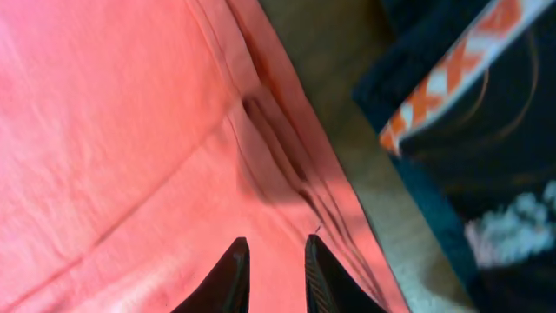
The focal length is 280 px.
- Q: distance between the surface at 498,96 and the surface at 86,223, in cm? Roughly is fine. Spell it out.
- Twenty-one centimetres.
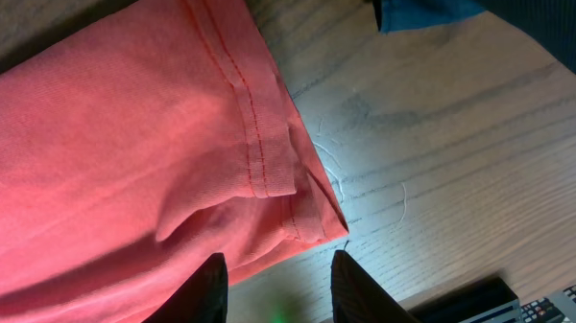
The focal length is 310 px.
- Q: distance between the surface at 332,238 and the surface at 31,103, in cm? Roughly is fine. Spell it out.
- Seventeen centimetres.
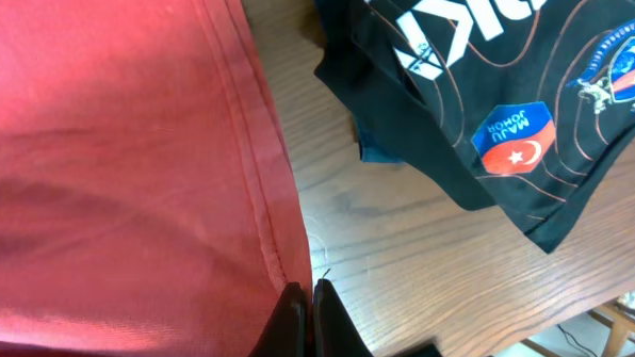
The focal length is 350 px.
- Q: distance between the surface at 117,104 and the surface at 347,91, in cm? Roughly is fine. Spell it out.
- Fourteen centimetres.
